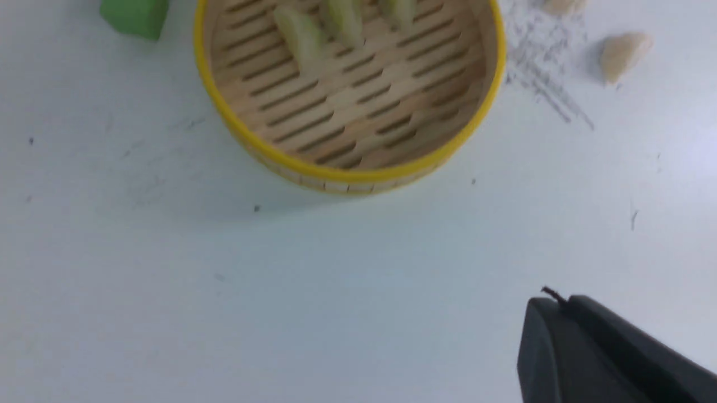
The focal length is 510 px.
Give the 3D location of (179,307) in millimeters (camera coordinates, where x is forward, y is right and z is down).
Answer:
(388, -136, 81)

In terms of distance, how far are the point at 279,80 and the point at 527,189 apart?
0.221 meters

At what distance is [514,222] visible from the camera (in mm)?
419

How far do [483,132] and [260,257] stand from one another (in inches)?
8.37

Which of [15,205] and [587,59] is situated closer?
[15,205]

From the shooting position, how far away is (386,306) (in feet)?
1.309

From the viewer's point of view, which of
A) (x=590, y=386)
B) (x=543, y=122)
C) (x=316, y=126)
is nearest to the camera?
(x=590, y=386)

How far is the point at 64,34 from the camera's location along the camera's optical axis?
1.372 ft

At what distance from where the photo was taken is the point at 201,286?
0.391 metres

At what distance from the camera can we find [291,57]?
15.57 inches

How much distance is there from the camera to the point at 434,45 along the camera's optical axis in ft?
1.355

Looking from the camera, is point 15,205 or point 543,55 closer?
point 15,205

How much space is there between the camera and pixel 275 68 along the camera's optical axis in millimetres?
395

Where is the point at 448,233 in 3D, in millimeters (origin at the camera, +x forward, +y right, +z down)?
(413, 74, 26)

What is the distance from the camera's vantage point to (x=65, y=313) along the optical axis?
0.381 m

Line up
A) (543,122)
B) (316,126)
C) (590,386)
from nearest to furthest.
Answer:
(590,386) < (316,126) < (543,122)

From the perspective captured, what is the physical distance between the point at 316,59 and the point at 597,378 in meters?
0.340

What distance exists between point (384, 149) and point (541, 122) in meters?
0.146

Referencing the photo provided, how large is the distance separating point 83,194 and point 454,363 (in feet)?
1.038

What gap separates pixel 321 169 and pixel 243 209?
8.9cm

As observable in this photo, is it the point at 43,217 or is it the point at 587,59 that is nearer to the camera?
the point at 43,217

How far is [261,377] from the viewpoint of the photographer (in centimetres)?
38.3

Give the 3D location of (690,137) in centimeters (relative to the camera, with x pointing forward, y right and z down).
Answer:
(44.6, 29.1, -5.6)
